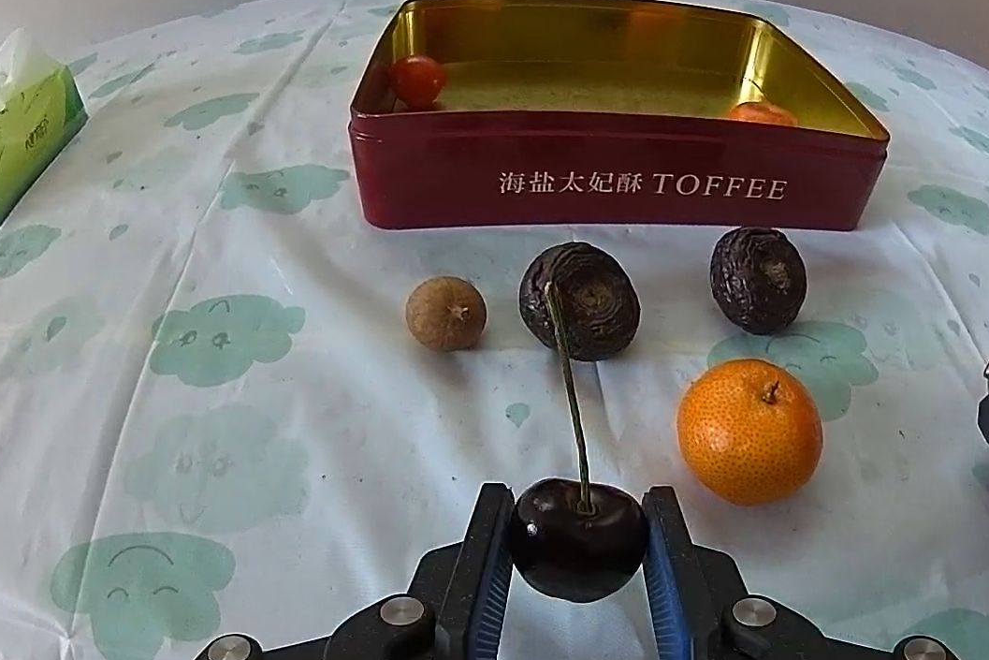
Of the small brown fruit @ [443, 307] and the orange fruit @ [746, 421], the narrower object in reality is the small brown fruit.
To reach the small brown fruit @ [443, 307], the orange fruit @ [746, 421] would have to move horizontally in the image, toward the left.
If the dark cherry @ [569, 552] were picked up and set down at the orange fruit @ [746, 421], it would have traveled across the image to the right.
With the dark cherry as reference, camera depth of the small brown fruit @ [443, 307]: farther.
